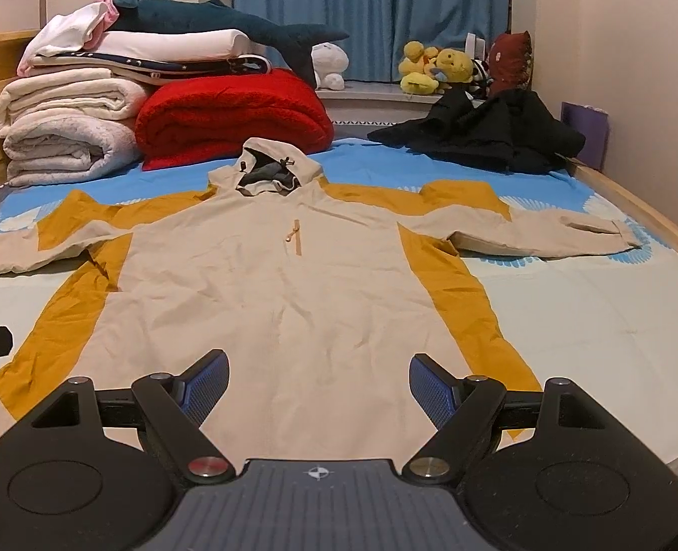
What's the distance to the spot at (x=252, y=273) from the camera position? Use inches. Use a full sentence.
The spot at (x=252, y=273) has a depth from the camera of 20.5 inches.
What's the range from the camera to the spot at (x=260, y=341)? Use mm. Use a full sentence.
The distance from the camera to the spot at (x=260, y=341) is 391 millimeters.
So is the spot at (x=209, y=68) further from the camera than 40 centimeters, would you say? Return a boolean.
True
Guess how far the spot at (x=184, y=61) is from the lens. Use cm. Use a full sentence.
The spot at (x=184, y=61) appears at a camera distance of 95.0 centimeters.
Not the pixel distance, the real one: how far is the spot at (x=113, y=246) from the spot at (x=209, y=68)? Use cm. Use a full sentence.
The vector from the spot at (x=113, y=246) to the spot at (x=209, y=68) has a length of 73.4 centimeters.
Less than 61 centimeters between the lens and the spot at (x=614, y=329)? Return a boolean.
True
